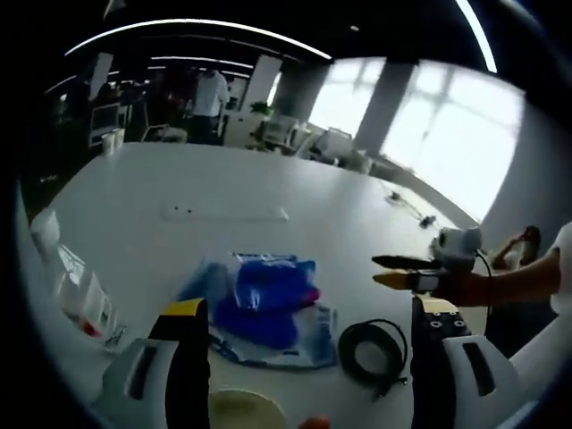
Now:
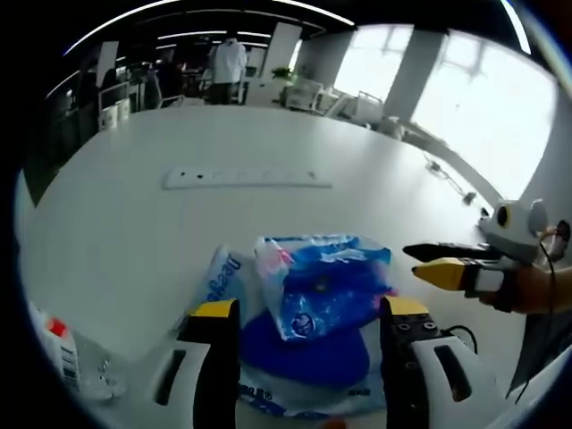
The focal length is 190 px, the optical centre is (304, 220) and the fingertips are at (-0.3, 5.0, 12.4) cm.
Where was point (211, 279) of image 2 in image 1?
[194, 279]
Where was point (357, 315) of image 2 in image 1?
[289, 301]
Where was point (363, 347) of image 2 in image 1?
[292, 324]
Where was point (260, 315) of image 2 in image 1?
[227, 297]
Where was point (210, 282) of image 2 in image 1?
[193, 281]
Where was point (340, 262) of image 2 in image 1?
[276, 267]
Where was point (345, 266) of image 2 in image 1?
[280, 270]
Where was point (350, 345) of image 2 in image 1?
[284, 320]
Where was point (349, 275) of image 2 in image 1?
[284, 276]
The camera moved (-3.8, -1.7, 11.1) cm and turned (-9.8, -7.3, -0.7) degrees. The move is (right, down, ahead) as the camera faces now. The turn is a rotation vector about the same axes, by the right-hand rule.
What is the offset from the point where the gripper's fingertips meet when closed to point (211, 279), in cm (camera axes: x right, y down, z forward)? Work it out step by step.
Same point in image 1: (194, 279)
Lens distortion: too large to triangulate
Depth ~ 13.5 cm
Right of the camera ~ -7.5 cm
Down from the camera ~ 4.7 cm
Offset = (right, down, depth) - fingertips = (-7.5, 4.7, 13.5) - (-0.3, 5.0, 12.4) = (-7.2, -0.3, 1.1) cm
Would closing now pinch that exact spot? no
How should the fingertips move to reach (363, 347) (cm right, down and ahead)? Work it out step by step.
Same point in image 1: (292, 324)
Lens distortion: too large to triangulate
Depth ~ 13.9 cm
Right of the camera ~ 5.3 cm
Down from the camera ~ 11.5 cm
Offset = (right, down, depth) - fingertips = (5.3, 11.5, 13.9) - (-0.3, 5.0, 12.4) = (5.6, 6.5, 1.5) cm
Would closing now pinch that exact spot? no
